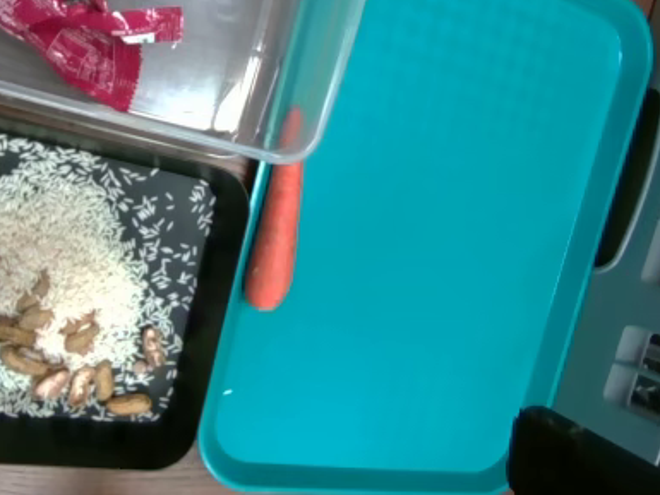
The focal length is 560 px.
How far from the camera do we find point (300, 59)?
33.3 centimetres

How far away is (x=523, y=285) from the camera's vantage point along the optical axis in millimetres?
481

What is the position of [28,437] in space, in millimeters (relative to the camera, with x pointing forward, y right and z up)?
(319, -183, -117)

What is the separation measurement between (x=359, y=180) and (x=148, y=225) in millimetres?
149

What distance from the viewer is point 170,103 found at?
1.058ft

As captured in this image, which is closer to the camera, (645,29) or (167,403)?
(167,403)

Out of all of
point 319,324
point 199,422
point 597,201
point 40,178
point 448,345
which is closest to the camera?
point 40,178

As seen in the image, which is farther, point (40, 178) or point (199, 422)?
point (199, 422)

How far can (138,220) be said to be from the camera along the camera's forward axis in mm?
330

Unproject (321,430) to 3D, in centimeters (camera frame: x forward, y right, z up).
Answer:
(41.9, -0.8, -13.5)

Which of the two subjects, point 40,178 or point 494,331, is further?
point 494,331

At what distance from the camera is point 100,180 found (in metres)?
0.32

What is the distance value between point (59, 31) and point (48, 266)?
13.1 cm

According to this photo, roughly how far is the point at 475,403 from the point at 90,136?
0.37m

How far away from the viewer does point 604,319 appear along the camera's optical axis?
47.9 centimetres

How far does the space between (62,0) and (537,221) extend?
38.2 cm

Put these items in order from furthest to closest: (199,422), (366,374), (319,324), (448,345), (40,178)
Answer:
(448,345) > (366,374) > (319,324) > (199,422) > (40,178)

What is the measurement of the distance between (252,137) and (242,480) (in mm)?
234

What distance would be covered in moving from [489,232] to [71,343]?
1.039 ft

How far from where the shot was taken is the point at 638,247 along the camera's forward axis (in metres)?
0.47

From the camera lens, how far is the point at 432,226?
1.409ft

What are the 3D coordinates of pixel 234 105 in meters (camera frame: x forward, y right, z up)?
(0.341, -0.060, 0.089)

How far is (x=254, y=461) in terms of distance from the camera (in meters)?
0.40
